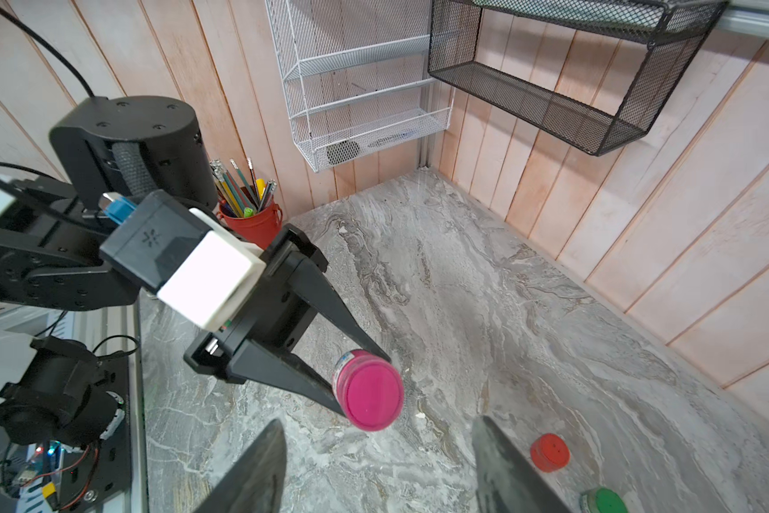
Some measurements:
1. Is the closest approach of the TCP's axis to the pink paint jar at x=365, y=381 within 1.8 cm? Reply YES or NO.
NO
